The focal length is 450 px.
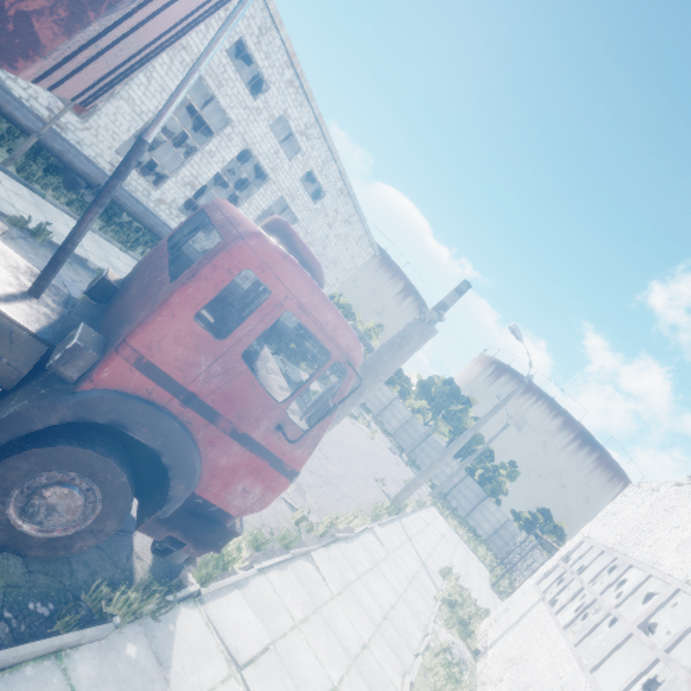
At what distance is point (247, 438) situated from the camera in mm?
4420

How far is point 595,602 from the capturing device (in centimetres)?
1074

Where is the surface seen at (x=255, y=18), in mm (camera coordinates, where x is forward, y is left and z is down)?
(19433, 3961, -14405)

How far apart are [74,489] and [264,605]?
401 cm

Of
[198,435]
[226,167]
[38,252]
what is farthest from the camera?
[226,167]

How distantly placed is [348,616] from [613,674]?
1241 centimetres

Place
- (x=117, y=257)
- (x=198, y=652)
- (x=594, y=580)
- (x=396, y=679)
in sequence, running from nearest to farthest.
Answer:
(x=198, y=652) < (x=396, y=679) < (x=594, y=580) < (x=117, y=257)

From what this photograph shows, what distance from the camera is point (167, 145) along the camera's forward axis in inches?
1474

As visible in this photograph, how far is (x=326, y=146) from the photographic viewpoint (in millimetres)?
27389

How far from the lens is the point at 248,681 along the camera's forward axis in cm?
534

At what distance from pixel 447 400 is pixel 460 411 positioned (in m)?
1.99

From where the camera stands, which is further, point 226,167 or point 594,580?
point 226,167

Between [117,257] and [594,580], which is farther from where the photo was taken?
[117,257]

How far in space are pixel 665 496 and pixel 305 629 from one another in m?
11.1

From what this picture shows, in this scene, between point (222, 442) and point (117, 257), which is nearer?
point (222, 442)

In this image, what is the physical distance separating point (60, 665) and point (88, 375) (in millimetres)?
2463

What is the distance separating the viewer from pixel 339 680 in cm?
698

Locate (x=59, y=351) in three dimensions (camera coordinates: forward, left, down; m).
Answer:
(3.74, 2.39, 0.05)

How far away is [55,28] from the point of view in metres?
2.69

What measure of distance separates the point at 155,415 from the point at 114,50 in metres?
3.22

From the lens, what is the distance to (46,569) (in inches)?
172

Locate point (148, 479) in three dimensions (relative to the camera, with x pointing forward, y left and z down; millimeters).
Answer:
(4740, 2080, 1415)

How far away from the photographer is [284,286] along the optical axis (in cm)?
398
